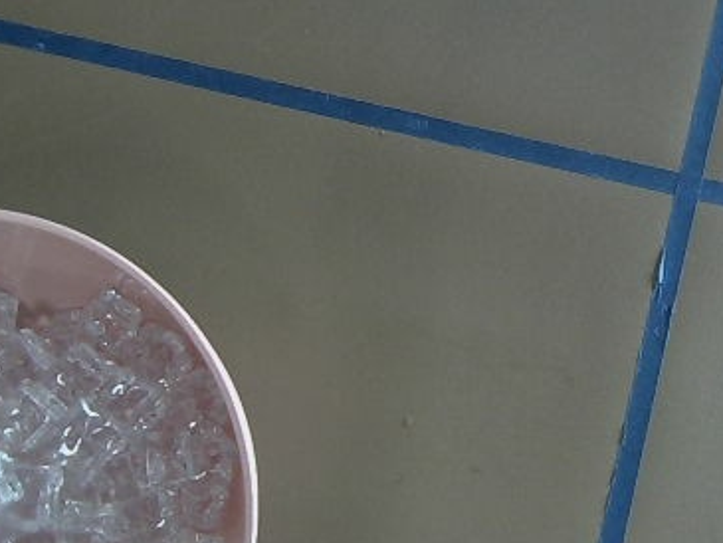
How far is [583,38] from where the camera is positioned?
0.397 meters

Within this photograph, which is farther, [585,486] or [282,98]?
[282,98]

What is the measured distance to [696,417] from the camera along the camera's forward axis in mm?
381

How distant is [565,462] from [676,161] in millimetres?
139

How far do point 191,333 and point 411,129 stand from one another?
14.4 centimetres

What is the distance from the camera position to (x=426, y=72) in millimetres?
403

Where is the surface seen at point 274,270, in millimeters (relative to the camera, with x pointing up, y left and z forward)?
(0, 37, 403)

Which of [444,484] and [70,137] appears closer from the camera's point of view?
[444,484]

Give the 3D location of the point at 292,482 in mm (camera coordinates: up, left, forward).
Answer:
(-90, 29, 395)

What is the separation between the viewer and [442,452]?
0.390m

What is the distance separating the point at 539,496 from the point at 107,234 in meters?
0.218

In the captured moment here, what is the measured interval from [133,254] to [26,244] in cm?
7.6

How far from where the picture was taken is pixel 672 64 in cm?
39.2

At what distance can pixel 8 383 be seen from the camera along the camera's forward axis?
36.6 cm

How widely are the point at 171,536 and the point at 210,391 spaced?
0.058m

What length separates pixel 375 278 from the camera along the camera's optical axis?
0.398m

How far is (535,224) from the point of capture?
0.393 m

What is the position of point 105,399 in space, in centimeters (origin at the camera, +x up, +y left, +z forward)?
(-4.9, 9.8, 36.4)

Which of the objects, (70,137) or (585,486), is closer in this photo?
(585,486)

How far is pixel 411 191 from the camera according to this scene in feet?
1.311

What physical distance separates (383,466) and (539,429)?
0.069 m
